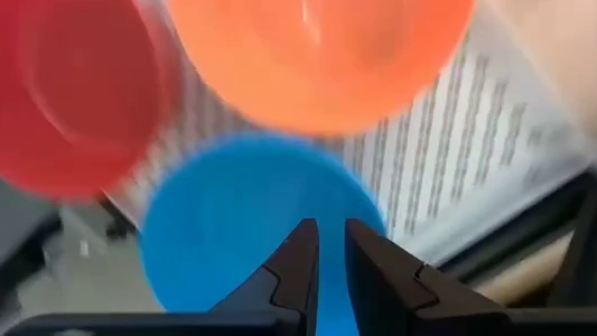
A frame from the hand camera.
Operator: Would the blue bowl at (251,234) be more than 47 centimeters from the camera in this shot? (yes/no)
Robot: No
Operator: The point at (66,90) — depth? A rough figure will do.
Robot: 21 centimeters
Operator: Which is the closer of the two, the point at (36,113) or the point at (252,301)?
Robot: The point at (252,301)
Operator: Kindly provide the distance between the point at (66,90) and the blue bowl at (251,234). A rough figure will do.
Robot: 14 centimeters
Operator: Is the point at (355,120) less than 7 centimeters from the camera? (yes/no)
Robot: No
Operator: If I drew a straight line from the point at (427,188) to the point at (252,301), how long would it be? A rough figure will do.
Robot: 17 centimeters
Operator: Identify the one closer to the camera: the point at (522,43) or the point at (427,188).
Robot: The point at (522,43)
